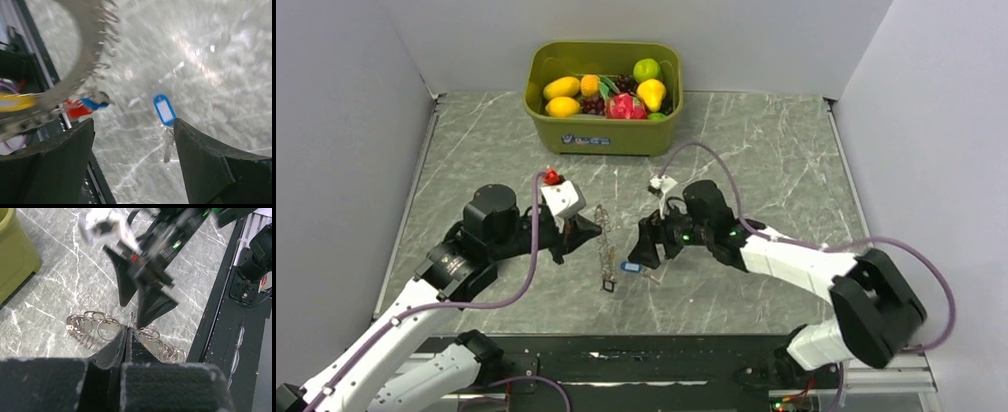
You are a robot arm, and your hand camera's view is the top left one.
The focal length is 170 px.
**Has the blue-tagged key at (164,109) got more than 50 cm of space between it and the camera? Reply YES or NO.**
NO

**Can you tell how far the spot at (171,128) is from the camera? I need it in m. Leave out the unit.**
0.242

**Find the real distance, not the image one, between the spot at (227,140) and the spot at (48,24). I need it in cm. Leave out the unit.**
43.8

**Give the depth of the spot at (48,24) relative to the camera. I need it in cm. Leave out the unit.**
39.0

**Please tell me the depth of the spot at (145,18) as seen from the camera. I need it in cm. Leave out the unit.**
27.8

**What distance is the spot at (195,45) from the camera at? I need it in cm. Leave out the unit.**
23.8

